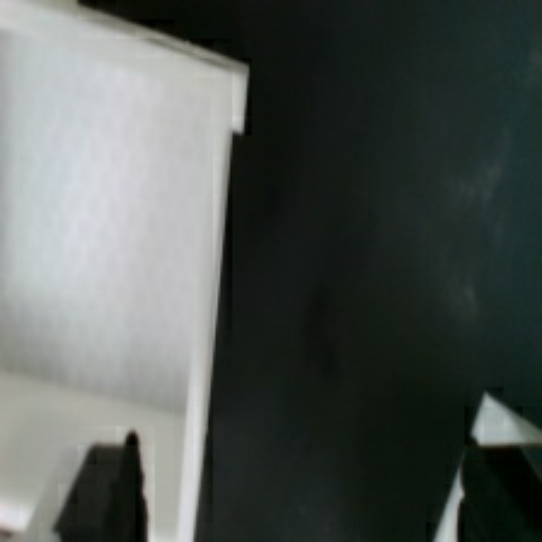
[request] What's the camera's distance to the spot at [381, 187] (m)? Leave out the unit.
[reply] 0.15
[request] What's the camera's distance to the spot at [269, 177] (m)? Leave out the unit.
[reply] 0.15
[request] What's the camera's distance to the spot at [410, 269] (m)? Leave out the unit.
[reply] 0.16
